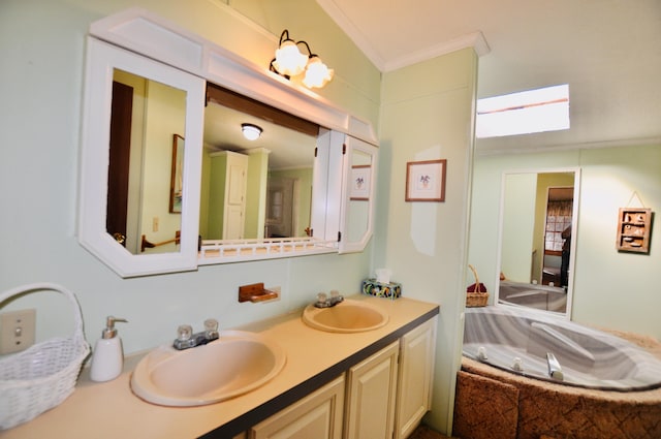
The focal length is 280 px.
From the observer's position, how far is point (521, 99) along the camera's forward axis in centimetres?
256

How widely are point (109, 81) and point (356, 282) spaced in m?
1.78

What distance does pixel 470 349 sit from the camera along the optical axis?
268cm

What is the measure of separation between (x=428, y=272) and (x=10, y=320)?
6.59 ft

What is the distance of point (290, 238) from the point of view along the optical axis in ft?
5.45

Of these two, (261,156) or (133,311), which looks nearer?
(133,311)

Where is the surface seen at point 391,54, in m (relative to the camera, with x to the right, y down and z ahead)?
(0.46, -1.23, 2.09)

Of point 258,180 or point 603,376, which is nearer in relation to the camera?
point 258,180

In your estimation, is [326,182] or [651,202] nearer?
[326,182]

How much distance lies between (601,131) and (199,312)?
3.80 metres

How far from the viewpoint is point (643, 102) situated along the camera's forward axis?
2.21 m

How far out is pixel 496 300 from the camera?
351 cm

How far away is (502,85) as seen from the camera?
7.29 feet

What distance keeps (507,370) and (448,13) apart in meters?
2.34

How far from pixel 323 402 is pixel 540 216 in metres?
4.60

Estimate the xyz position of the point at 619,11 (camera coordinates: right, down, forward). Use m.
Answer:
(1.49, -1.07, 1.45)

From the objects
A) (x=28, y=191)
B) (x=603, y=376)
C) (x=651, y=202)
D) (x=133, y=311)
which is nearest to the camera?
(x=28, y=191)

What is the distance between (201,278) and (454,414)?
6.28ft

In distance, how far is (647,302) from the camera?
2832 mm

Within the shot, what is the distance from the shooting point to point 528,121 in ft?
9.47

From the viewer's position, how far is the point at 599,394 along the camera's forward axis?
5.58 feet

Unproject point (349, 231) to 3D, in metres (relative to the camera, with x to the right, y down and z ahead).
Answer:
(0.13, 0.09, 1.97)

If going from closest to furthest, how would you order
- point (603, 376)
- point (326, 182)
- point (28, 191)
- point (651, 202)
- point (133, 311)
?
point (28, 191), point (133, 311), point (326, 182), point (603, 376), point (651, 202)
